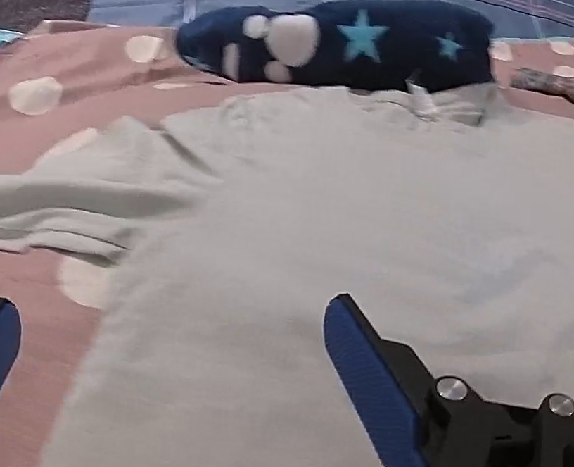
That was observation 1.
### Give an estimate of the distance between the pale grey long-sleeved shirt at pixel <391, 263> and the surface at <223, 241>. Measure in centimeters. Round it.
~10 centimeters

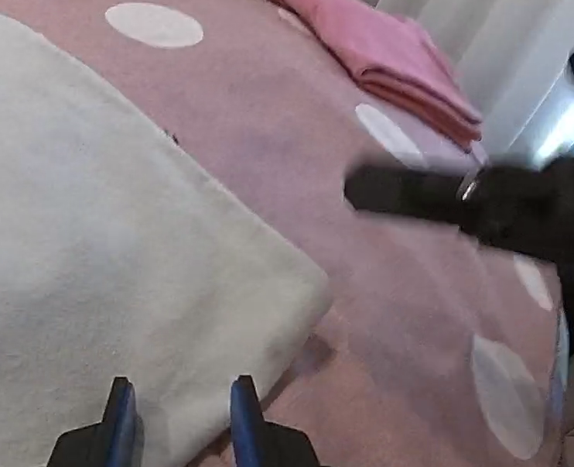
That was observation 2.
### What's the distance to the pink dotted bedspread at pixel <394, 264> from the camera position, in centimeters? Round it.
~24 centimeters

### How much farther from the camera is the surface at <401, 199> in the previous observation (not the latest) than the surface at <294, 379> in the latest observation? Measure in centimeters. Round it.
14 centimeters

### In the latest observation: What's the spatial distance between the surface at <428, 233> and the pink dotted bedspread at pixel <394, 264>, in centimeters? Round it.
~6 centimeters

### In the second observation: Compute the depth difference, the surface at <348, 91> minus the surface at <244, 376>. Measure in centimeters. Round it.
~25 centimeters

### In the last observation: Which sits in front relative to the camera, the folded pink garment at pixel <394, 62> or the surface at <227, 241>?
the surface at <227, 241>

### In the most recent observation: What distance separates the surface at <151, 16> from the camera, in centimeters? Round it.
~32 centimeters

